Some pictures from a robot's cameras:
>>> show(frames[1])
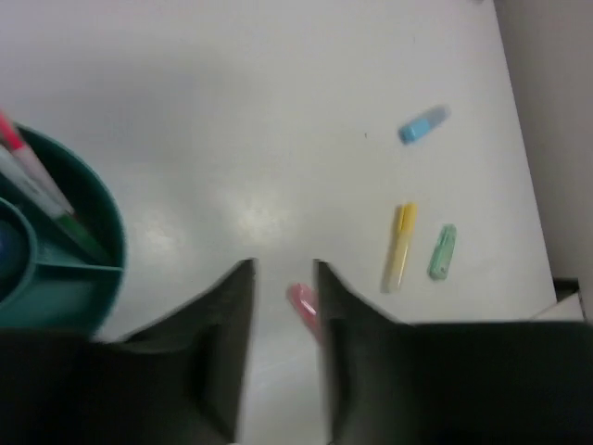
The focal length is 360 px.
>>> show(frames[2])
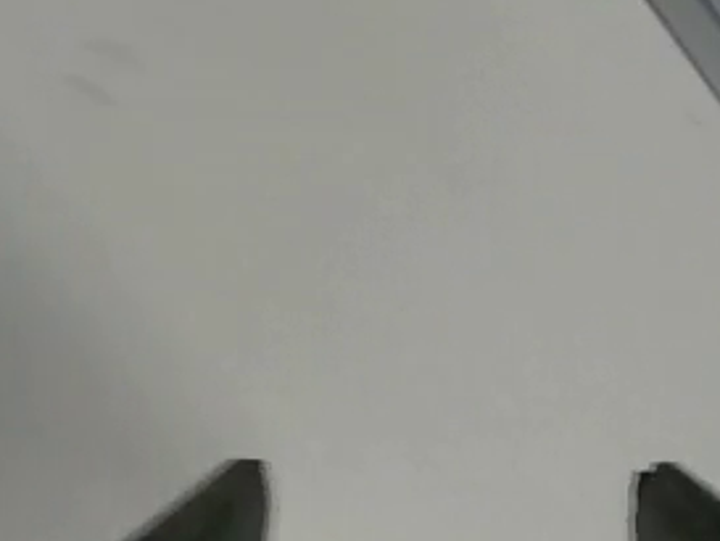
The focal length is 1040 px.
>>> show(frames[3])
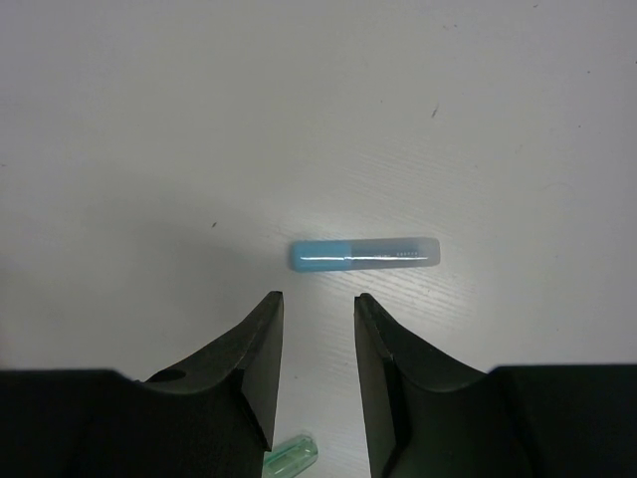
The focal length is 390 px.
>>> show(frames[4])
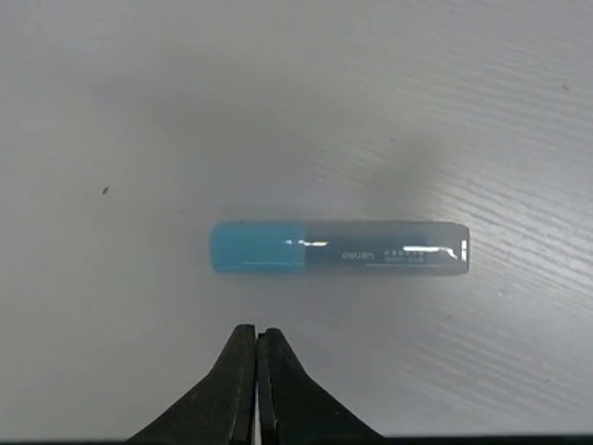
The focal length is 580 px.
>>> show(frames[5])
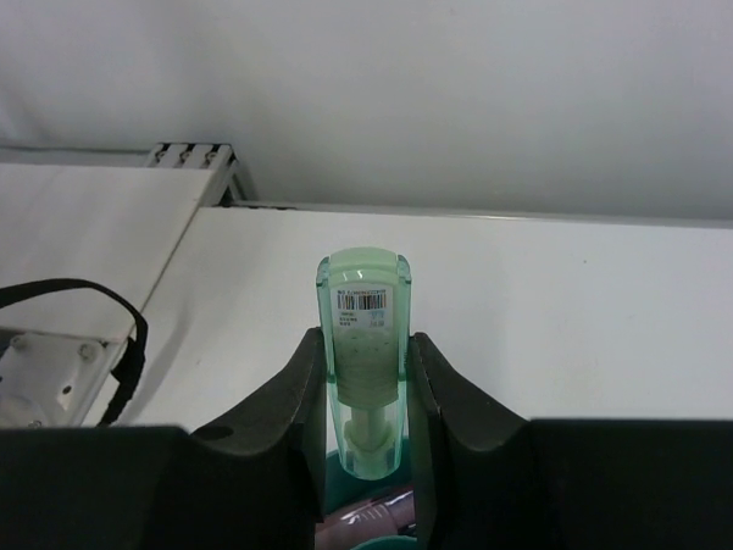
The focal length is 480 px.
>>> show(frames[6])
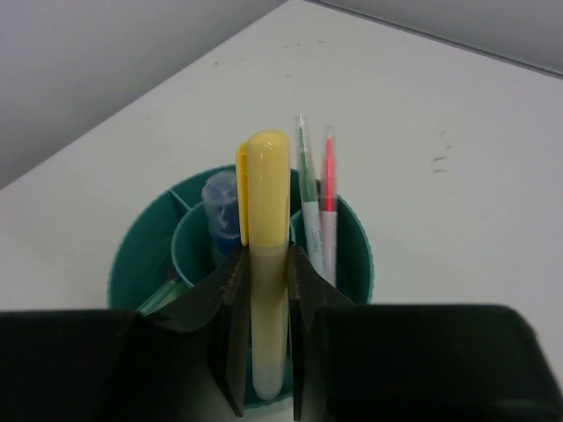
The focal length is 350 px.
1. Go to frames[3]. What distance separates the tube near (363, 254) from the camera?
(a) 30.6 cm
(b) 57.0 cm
a
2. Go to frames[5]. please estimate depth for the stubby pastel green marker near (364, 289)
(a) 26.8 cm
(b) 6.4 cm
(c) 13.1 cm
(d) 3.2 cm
c
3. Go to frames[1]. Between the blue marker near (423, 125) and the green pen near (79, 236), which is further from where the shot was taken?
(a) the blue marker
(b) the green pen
a
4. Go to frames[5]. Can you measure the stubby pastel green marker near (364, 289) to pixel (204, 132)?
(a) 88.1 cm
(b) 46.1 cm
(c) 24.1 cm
b
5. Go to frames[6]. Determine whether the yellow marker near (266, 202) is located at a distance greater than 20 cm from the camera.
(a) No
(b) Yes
a
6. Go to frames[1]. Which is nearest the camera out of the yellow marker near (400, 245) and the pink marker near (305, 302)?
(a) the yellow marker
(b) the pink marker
b
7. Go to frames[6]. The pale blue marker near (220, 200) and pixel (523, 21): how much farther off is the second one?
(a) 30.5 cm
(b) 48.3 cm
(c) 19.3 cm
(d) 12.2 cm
a
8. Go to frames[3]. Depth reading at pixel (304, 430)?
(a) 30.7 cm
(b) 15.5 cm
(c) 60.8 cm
a
